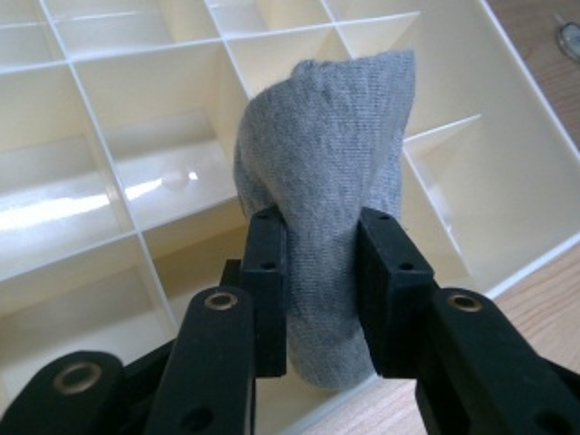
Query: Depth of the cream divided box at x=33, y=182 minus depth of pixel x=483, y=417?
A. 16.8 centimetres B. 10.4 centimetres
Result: B
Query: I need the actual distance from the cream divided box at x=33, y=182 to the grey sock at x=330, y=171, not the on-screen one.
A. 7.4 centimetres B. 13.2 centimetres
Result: B
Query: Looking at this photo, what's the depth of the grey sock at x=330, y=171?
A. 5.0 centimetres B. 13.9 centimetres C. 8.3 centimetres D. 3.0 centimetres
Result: C
